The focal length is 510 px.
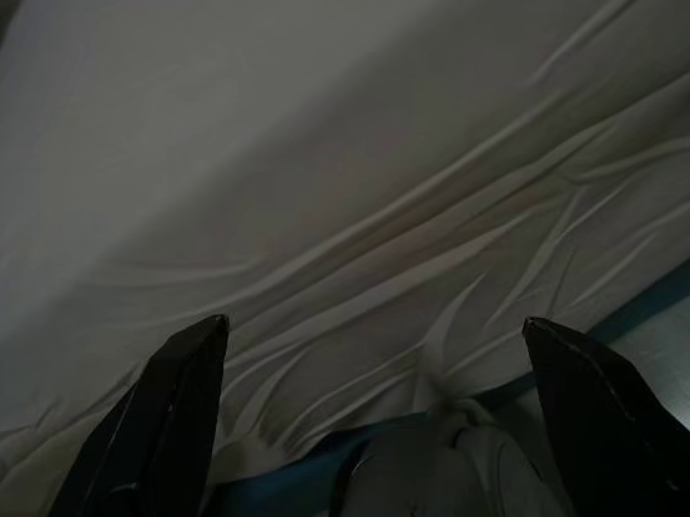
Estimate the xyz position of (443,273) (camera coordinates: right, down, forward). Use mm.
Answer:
(49, 7, 256)

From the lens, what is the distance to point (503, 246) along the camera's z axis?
0.838ft

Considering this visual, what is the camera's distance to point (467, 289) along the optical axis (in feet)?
0.902

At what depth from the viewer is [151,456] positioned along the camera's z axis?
69mm

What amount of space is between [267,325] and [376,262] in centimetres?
6.0

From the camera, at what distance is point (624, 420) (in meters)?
0.075

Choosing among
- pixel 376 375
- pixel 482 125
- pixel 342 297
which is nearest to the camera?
pixel 482 125

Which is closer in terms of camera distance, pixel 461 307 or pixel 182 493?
pixel 182 493

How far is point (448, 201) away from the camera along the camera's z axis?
0.214m

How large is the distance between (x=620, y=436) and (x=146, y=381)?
74mm

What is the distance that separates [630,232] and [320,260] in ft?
0.637

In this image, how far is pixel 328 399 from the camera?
0.318 m

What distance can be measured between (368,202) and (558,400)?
0.118 meters

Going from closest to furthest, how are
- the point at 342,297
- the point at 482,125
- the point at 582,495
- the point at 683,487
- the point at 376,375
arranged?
the point at 683,487, the point at 582,495, the point at 482,125, the point at 342,297, the point at 376,375

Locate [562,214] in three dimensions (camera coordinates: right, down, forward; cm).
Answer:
(10.8, -2.2, 25.4)

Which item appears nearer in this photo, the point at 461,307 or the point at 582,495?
the point at 582,495

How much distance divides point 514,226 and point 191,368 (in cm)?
19.7

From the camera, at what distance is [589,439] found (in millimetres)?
86

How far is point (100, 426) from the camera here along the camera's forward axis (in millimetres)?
73

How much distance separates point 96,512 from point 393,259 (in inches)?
7.29

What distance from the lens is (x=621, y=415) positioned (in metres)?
0.076

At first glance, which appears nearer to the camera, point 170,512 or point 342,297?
point 170,512

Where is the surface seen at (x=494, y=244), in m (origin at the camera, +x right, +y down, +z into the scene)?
(0.074, -0.007, 0.253)
